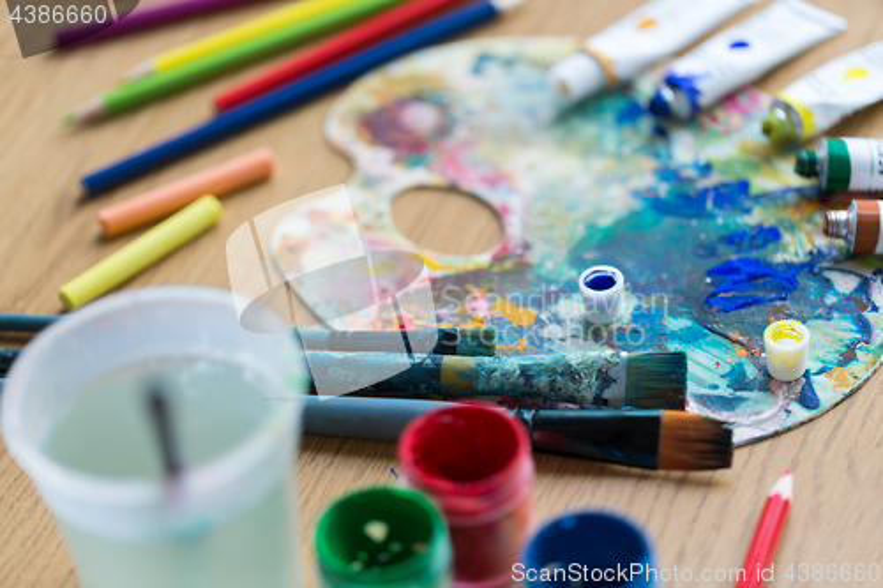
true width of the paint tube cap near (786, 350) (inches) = 0.6
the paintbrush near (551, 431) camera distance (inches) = 17.6
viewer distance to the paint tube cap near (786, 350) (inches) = 18.3
